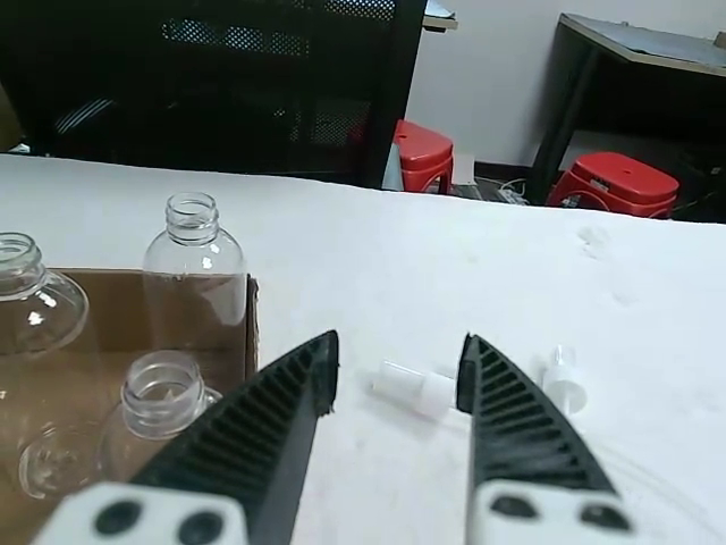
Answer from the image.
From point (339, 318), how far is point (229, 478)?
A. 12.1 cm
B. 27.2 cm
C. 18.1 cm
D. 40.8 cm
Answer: B
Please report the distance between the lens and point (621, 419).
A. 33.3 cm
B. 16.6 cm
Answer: A
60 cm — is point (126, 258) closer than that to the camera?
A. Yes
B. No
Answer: A
